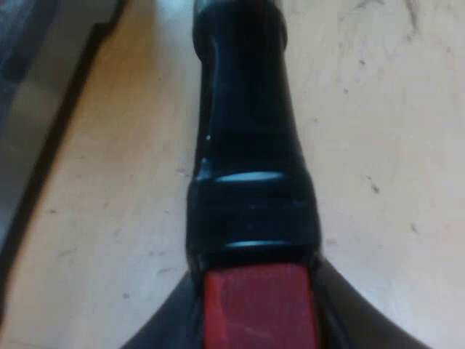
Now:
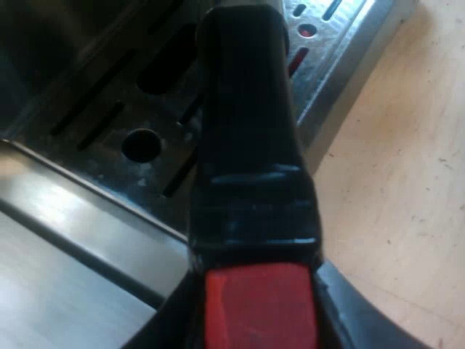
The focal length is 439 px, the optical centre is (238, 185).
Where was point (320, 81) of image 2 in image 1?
out of view
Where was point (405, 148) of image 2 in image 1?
[137, 173]
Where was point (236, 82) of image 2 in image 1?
moved
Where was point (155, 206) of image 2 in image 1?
out of view
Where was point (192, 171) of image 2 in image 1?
out of view
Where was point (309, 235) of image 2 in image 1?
on the gripper
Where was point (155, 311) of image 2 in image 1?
on the gripper
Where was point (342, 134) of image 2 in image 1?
[65, 181]
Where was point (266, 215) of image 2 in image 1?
moved
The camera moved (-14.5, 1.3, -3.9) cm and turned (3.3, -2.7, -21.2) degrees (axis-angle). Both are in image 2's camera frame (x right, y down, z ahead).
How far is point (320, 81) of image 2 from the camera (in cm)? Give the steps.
In image 1: out of view, so can't triangulate
Depth by eye ≈ 23.0 cm
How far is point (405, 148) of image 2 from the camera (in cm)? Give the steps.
In image 1: (137, 173)
Lens distortion: small
Corrected for the turn = (137, 173) rotated by (-3.3, 2.7, 21.2) degrees = (165, 166)
Shift in x = 165 - 405 = -240 px
Pixels from centre = 165 - 238 = -73 px
Depth = (focal length × move right - pixels from centre × move ahead) / shift = (439 × (-14.5) - (-73) × (-3.9)) / (-240) = (-6365.5 - 284.7) / (-240) = -6650.2 / (-240) = 27.7 cm
